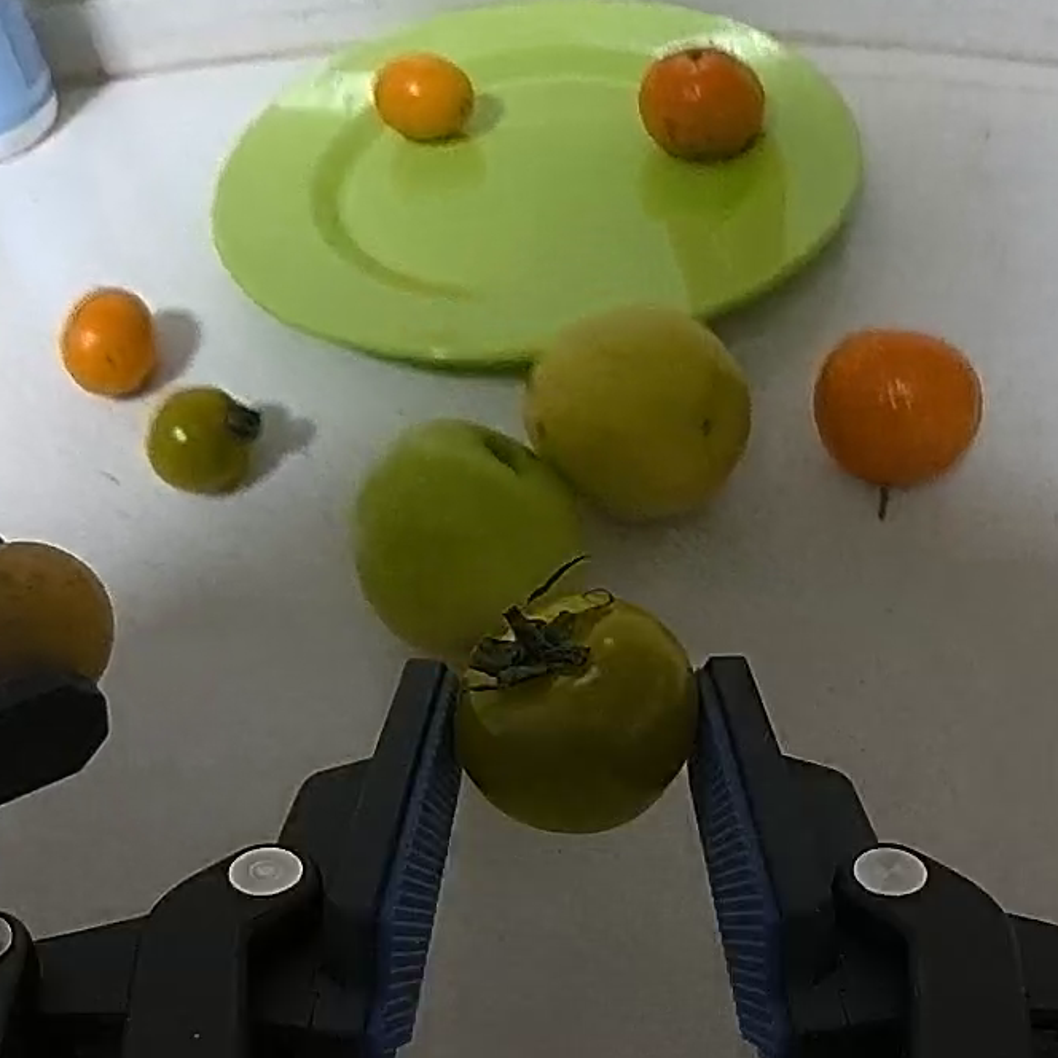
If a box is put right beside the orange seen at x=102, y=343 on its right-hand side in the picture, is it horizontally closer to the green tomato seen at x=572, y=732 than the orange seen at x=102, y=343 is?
yes
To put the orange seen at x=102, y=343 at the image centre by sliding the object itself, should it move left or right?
right
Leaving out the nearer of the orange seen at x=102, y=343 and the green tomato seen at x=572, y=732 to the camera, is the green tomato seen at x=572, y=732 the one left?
no
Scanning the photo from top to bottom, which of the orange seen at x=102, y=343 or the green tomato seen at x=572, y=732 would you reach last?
the green tomato
